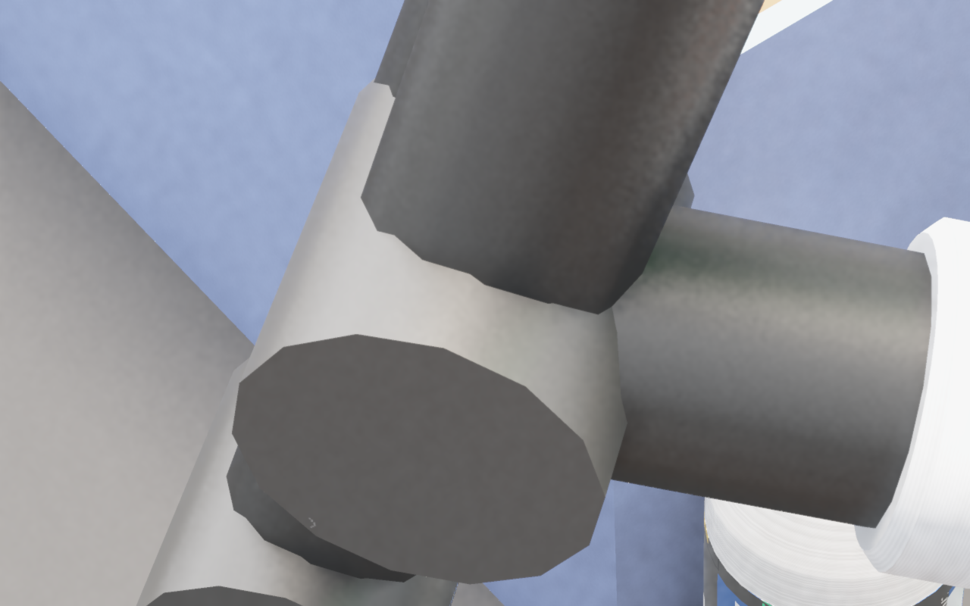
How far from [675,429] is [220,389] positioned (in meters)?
0.41

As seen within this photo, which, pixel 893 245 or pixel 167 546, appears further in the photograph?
pixel 893 245

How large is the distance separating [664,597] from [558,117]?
33.9 cm

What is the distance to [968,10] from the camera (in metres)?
0.66

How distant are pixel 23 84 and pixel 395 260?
50.2cm

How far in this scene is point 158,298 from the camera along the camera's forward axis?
86.8 cm

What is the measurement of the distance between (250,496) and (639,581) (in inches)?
7.26

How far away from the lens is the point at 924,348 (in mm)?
448

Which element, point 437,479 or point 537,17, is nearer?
point 537,17

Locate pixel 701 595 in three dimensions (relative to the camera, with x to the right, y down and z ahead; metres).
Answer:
(0.056, 0.075, 0.743)

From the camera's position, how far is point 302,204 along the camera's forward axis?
0.76m

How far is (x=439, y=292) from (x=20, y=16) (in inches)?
18.89

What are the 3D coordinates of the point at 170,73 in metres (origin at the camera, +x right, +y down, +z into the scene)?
(-0.086, -0.063, 0.794)

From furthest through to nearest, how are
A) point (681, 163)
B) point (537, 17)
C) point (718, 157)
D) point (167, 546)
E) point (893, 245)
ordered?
point (893, 245) > point (718, 157) > point (167, 546) > point (681, 163) > point (537, 17)

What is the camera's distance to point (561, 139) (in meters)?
0.41

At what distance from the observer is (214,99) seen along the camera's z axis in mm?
776

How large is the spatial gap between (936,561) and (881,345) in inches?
1.42

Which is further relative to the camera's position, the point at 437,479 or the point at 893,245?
the point at 893,245

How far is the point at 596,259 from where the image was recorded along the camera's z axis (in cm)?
43.1

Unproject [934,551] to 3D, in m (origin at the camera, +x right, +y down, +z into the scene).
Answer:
(0.070, 0.039, 0.452)

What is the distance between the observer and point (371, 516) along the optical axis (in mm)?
459

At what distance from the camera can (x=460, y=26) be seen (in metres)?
0.41

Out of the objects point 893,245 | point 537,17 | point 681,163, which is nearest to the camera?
point 537,17
